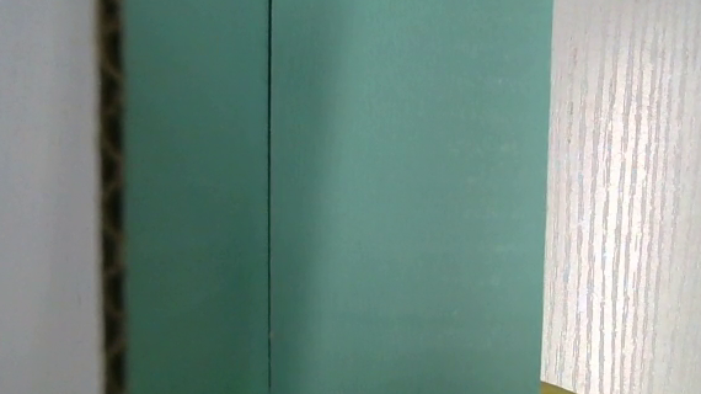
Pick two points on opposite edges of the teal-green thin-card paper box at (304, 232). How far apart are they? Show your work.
True size ≈ 5.4 cm
Endpoints: (127, 232), (544, 232)
Size in pixels = 544 - 127 = 417 px
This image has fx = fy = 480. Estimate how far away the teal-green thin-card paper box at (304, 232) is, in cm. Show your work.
Distance = focal length · true size / size in pixels = 480 · 5.4 / 417 = 6.2 cm
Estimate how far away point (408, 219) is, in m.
0.067
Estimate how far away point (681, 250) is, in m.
0.172
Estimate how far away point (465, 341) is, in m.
0.068
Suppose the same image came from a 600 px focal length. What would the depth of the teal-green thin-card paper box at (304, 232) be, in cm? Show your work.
Distance = focal length · true size / size in pixels = 600 · 5.4 / 417 = 7.8 cm
